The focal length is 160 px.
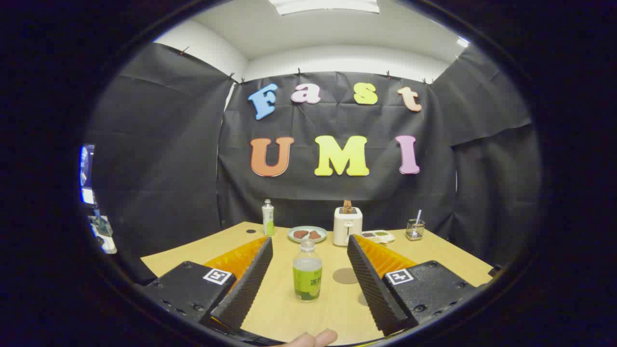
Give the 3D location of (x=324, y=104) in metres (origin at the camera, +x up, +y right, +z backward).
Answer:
(0.598, 0.081, -1.015)

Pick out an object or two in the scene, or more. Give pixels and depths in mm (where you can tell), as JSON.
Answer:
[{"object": "square black-and-white marker", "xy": [217, 276], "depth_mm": 55}, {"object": "tabletop", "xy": [270, 308]}, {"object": "plate", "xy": [307, 234], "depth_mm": 746}, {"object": "small tray", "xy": [378, 236], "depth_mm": 651}, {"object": "wire holder", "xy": [415, 229]}, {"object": "white toaster", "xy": [347, 225], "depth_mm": 594}]

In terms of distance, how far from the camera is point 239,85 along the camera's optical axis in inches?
42.01

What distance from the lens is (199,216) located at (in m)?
0.768

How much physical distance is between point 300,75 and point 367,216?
1373 mm

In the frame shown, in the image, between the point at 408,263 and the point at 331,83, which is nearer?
the point at 408,263

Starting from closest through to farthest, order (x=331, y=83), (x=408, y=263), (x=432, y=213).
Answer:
(x=408, y=263), (x=432, y=213), (x=331, y=83)

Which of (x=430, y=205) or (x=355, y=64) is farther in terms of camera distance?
(x=355, y=64)

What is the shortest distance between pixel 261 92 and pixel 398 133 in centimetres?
113.9

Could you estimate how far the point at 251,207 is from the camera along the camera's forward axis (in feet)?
3.195

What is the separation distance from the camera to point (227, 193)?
3.209 feet

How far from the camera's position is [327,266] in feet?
1.363

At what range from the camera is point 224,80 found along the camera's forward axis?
91.6 centimetres

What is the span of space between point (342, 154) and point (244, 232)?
78.3 cm

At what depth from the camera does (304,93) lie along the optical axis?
3.413 feet

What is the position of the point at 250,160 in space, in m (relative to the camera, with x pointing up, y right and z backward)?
(0.133, -0.440, -1.030)

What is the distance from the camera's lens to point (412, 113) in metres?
0.923

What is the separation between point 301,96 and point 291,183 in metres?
0.761
